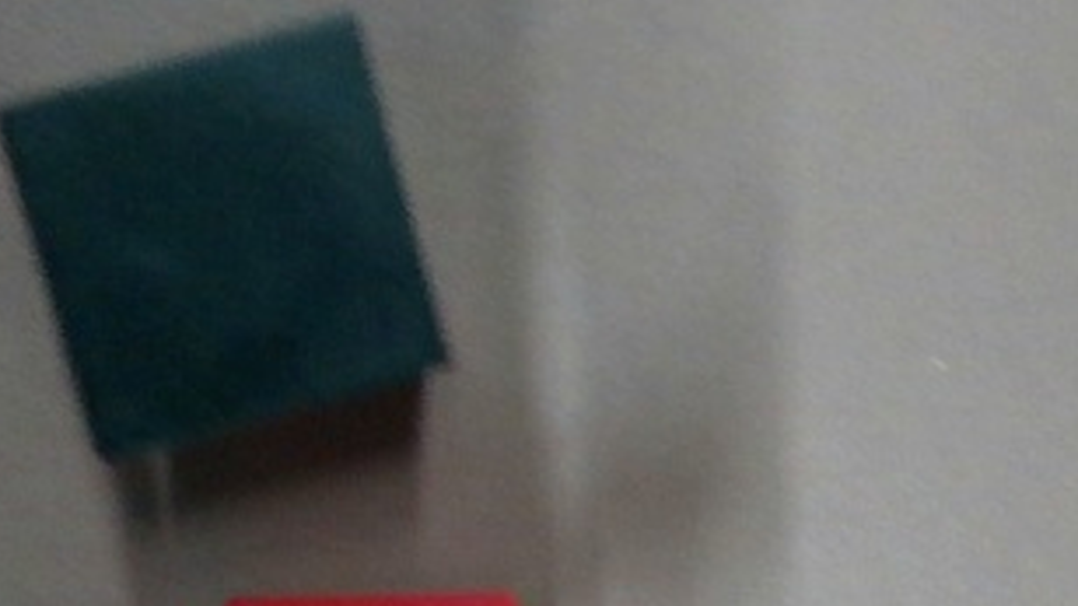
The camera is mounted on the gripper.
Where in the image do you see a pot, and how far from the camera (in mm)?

Pot not found

At which pixel can you see a black cube, and how far away, in mm?

column 222, row 229, 114mm

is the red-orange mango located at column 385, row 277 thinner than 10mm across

Not in the image

